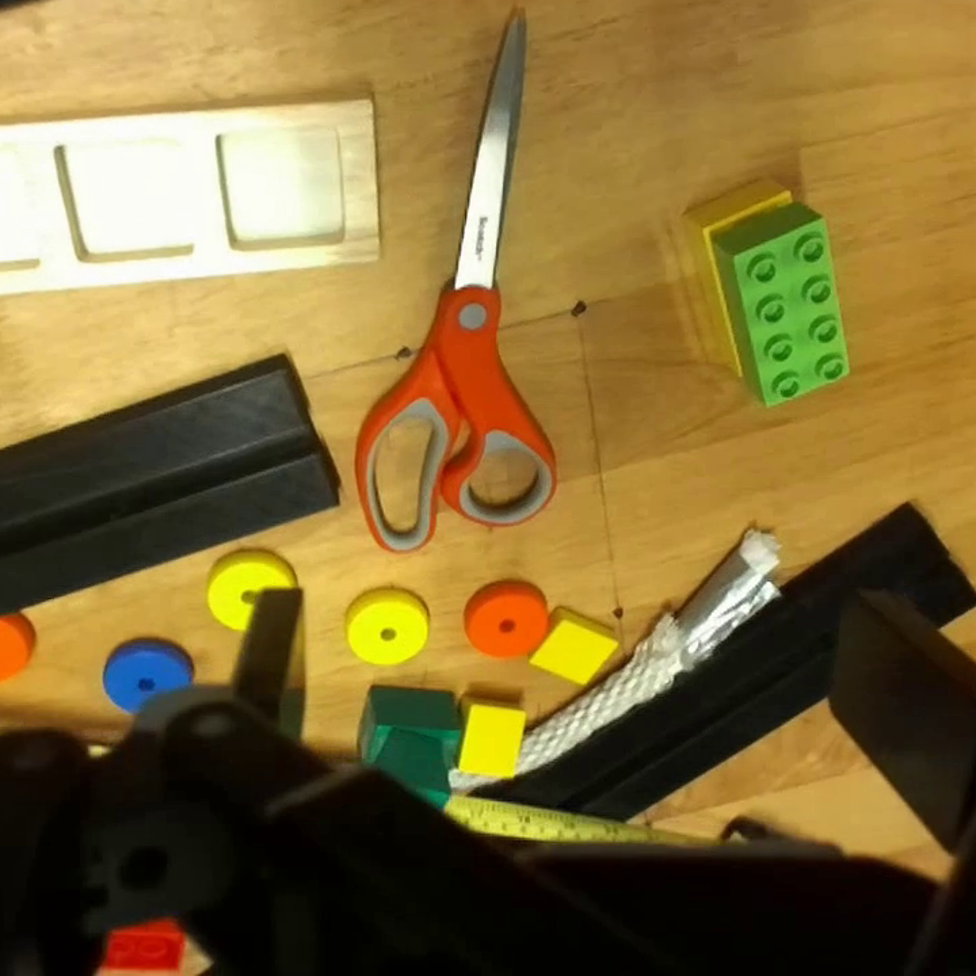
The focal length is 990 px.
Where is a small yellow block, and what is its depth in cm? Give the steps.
Position in the image: (491, 738)
Endpoints: (483, 776), (495, 702)
Span in pixels = √((495 - 483)² + (776 - 702)²) = 75 px
Real span ≈ 3.6 cm
Depth = focal length × real span / span in pixels = 990 × 3.6 / 75 = 47.5 cm
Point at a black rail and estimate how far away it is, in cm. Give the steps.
Position in the image: (125, 490)
Endpoints: (92, 420), (142, 570)
Span in pixels = √((142 - 92)² + (570 - 420)²) = 158 px
Real span ≈ 6.4 cm
Depth = focal length × real span / span in pixels = 990 × 6.4 / 158 = 40.1 cm
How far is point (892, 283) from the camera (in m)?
0.386
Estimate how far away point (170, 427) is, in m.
0.372
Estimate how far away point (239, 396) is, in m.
0.367
